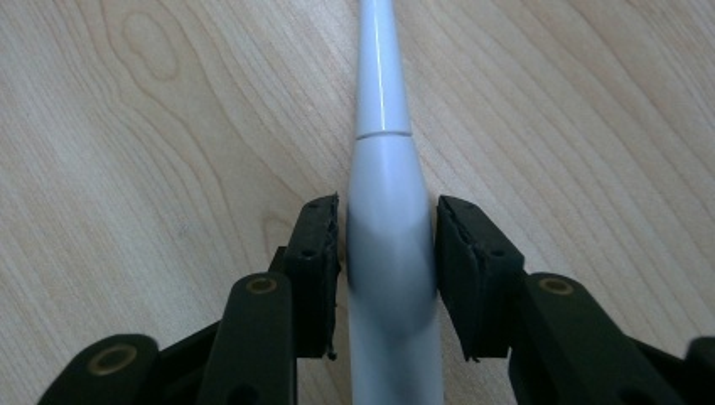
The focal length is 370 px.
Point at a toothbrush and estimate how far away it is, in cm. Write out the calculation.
Pixel: (395, 353)
Edges: (347, 205), (427, 201)
Size in the image = √((427 − 347)² + (205 − 201)²) = 80 px
True size ≈ 1.9 cm
Depth = focal length × true size / size in the image = 370 × 1.9 / 80 = 8.8 cm
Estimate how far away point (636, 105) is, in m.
0.113
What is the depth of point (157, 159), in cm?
11.7
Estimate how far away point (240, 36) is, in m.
0.116
